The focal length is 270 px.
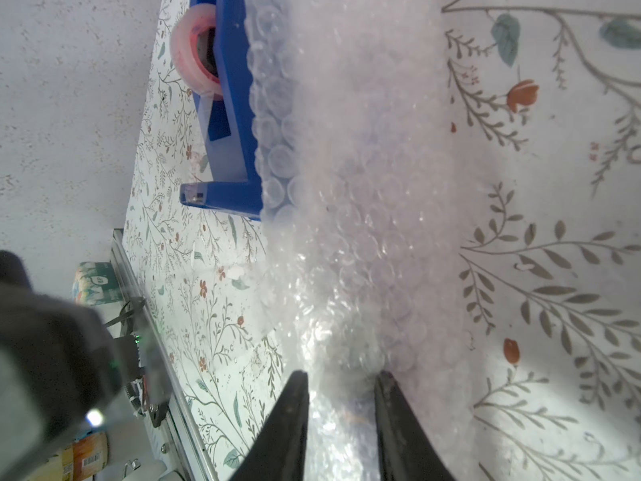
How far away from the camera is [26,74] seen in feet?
1.50

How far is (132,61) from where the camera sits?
0.52 m

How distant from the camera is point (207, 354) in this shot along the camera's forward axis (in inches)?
12.11

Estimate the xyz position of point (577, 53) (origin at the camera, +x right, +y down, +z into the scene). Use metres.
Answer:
(0.100, -0.068, 0.095)

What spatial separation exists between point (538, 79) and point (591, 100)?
21 mm

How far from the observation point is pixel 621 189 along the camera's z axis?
8.7cm

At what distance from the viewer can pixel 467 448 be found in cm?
11.9

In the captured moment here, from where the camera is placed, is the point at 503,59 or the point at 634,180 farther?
the point at 503,59

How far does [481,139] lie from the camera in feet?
0.39

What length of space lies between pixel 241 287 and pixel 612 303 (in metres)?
0.25

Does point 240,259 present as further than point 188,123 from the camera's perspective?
No

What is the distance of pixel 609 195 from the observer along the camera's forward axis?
89mm

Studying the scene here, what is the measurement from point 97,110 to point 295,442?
660mm

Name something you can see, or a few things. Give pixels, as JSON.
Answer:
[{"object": "bubble wrap", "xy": [347, 257]}]

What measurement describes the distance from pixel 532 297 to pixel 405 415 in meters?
0.08

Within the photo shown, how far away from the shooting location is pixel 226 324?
28.0 centimetres

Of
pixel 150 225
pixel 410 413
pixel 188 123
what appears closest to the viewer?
pixel 410 413

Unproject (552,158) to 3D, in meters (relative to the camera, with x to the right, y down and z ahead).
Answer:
(0.094, -0.031, 0.101)
